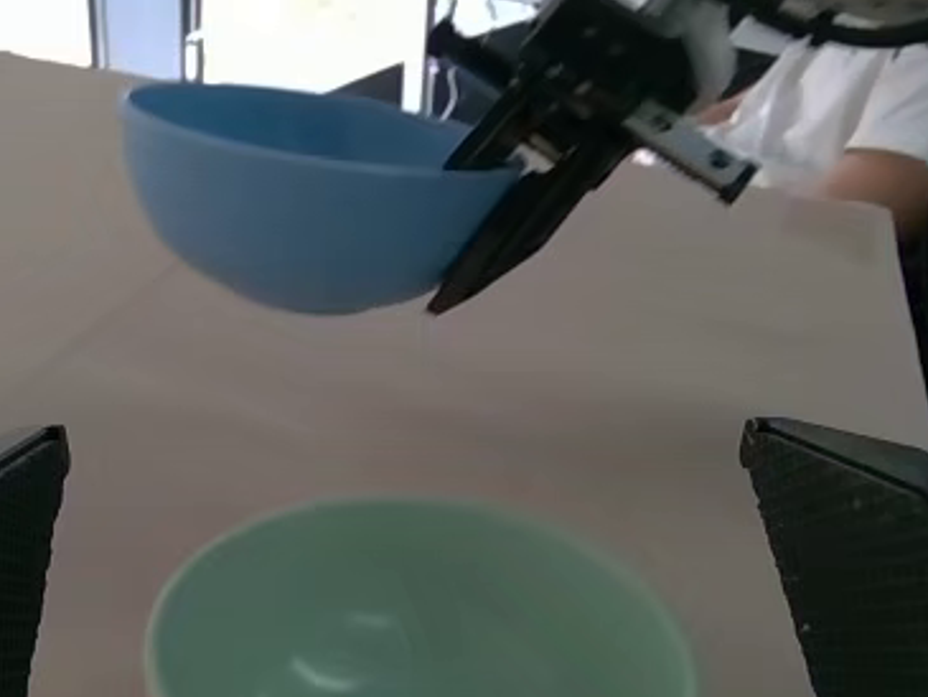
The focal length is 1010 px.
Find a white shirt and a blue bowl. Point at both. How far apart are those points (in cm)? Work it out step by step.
White shirt: pixel (827, 103), depth: about 93.8 cm
Blue bowl: pixel (319, 248), depth: about 31.0 cm
Difference across the image: about 52.4 cm
Depth difference = 93.8 - 31.0 = 62.8 cm
Straight-line distance = sqrt(difference across the image^2 + depth difference^2) = sqrt(52.4^2 + 62.8^2) = 81.8 cm
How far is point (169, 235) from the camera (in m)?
0.328
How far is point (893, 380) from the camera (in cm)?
49.8
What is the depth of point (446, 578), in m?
0.302
